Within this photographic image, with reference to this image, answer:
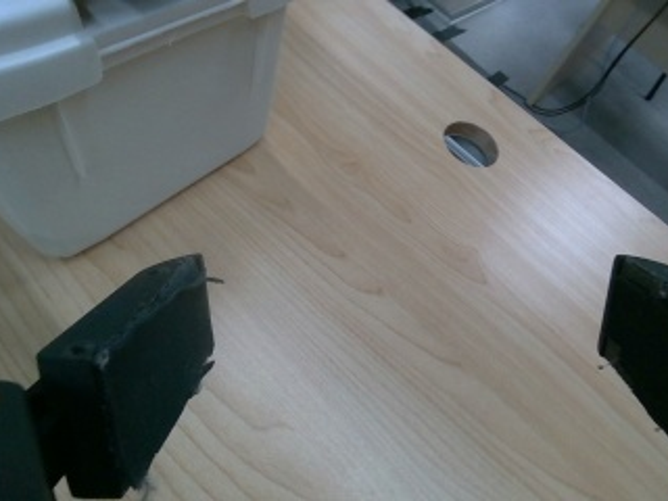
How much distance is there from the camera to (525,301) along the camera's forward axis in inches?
11.88

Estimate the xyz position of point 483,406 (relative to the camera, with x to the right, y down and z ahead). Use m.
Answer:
(0.088, 0.091, 0.259)

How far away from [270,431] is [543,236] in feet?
0.791

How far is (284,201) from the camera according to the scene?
0.302 metres

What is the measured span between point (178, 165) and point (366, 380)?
0.159m

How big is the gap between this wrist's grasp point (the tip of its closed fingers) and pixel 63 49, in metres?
0.131

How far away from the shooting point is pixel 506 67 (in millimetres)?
1555

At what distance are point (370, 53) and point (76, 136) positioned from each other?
0.284m

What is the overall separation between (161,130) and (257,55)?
63mm

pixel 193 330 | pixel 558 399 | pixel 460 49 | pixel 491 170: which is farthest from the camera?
pixel 460 49

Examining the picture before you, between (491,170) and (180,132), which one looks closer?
(180,132)

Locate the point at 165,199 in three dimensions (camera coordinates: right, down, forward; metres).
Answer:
(-0.098, -0.030, 0.275)

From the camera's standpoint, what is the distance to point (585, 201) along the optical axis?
1.198ft

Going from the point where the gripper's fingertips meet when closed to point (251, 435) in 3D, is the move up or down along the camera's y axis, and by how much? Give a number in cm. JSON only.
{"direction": "down", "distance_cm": 8.5}

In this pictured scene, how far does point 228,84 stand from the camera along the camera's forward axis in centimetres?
23.7

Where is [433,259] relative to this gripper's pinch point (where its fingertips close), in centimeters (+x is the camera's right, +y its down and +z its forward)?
(5.0, 0.0, 19.2)

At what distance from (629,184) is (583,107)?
33.5 centimetres

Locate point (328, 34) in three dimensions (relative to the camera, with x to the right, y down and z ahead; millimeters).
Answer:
(-4, -190, 399)

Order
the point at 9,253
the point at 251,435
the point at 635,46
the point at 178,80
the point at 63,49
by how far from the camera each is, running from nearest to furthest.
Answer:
1. the point at 63,49
2. the point at 178,80
3. the point at 251,435
4. the point at 9,253
5. the point at 635,46

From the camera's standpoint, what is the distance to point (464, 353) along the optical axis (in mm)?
273

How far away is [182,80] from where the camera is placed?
0.208m

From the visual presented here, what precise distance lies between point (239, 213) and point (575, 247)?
250 mm

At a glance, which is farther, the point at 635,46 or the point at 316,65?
the point at 635,46

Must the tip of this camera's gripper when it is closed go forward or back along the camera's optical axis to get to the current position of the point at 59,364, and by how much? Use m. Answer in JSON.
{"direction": "back", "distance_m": 0.052}

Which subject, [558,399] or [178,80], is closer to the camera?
[178,80]

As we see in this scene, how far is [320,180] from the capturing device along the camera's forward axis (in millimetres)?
316

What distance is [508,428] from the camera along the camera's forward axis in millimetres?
255
